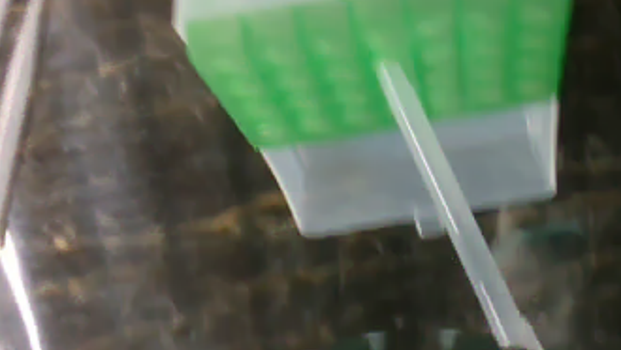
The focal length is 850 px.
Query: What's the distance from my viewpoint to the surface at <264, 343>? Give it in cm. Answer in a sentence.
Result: From the viewpoint of this photo, the surface at <264, 343> is 48.6 centimetres away.
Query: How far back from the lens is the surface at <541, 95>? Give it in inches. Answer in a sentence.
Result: Along the camera's viewing axis, the surface at <541, 95> is 12.4 inches out.
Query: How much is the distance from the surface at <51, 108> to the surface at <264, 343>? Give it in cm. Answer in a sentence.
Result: As the crow flies, the surface at <51, 108> to the surface at <264, 343> is 16.8 centimetres.
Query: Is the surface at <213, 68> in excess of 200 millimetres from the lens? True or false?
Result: True.
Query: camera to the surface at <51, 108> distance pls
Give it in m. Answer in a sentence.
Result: The surface at <51, 108> appears at a camera distance of 0.439 metres.
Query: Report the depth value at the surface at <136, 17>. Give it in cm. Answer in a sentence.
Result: The z-distance from the camera to the surface at <136, 17> is 41.6 centimetres.
